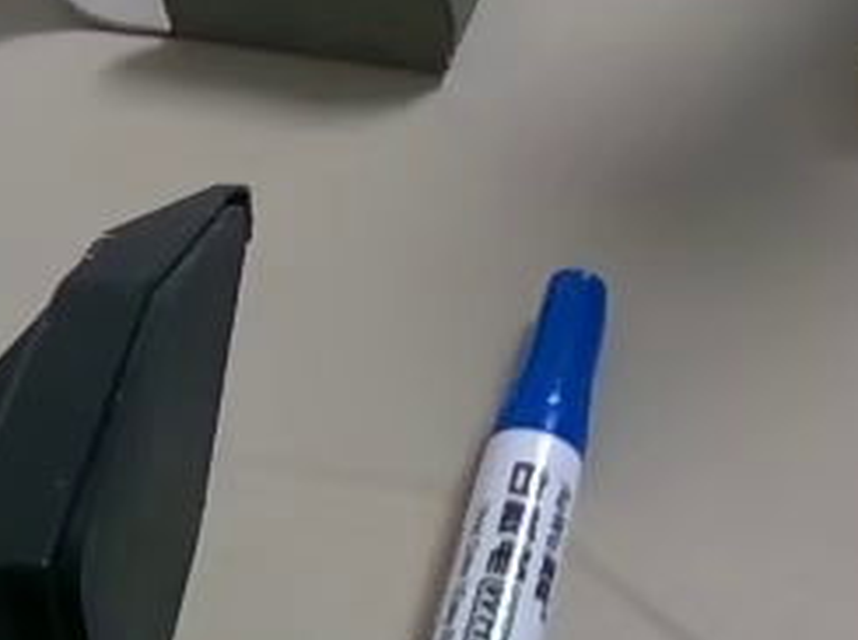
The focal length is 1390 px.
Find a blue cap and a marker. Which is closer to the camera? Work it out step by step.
Blue cap: pixel (555, 389), depth ≈ 20.2 cm
Marker: pixel (492, 627), depth ≈ 17.5 cm
Depths: 17.5 < 20.2
Closer: marker
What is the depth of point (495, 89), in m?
0.266
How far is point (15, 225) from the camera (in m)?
0.242
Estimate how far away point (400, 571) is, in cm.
19.5
